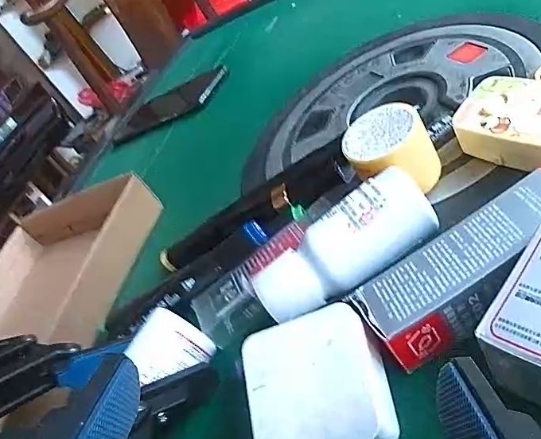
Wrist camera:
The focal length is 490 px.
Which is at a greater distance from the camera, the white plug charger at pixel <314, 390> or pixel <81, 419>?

white plug charger at pixel <314, 390>

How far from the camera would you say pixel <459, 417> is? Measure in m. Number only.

0.093

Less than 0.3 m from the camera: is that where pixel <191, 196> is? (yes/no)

no

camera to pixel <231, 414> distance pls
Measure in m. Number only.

0.200

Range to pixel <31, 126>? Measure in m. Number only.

1.726

